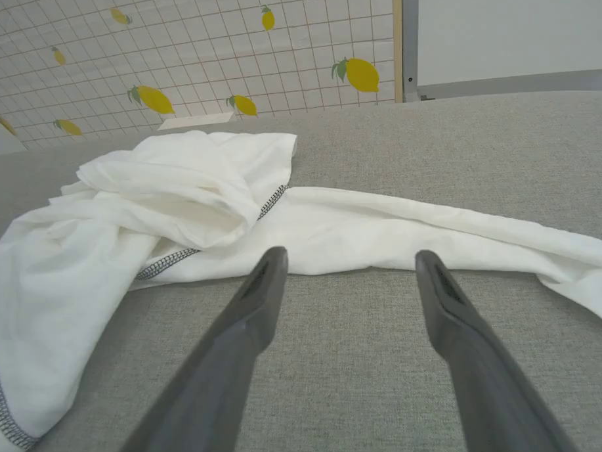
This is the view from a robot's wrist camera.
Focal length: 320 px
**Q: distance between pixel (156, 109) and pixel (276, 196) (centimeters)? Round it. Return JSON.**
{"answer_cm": 88}

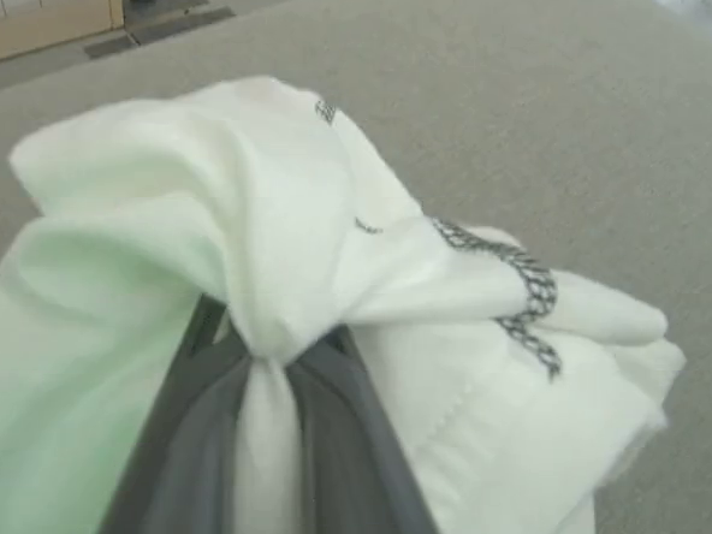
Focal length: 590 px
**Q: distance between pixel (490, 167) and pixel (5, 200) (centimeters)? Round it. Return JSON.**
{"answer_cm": 25}

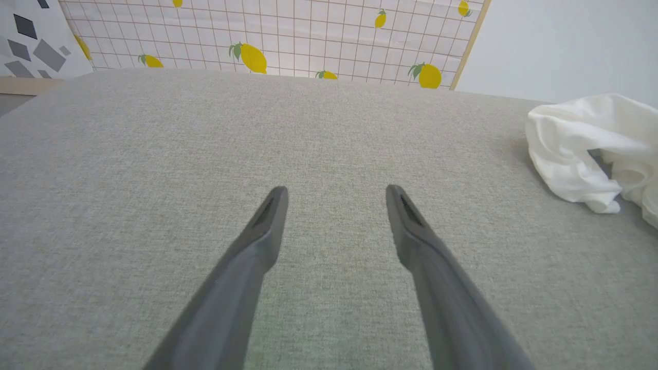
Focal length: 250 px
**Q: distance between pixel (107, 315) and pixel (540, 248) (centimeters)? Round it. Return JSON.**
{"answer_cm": 26}

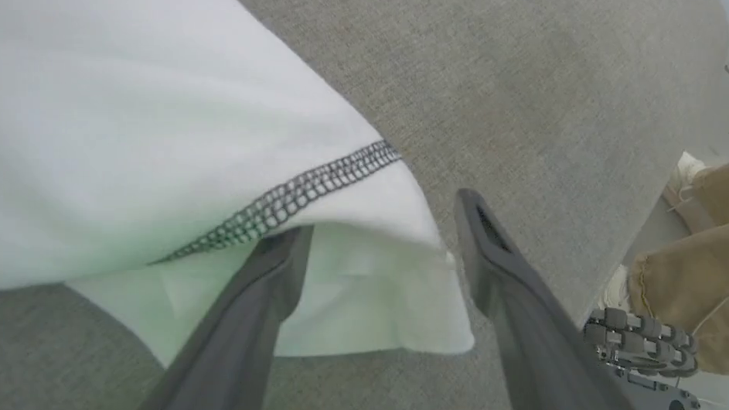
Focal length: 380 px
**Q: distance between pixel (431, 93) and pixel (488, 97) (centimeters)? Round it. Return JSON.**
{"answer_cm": 3}

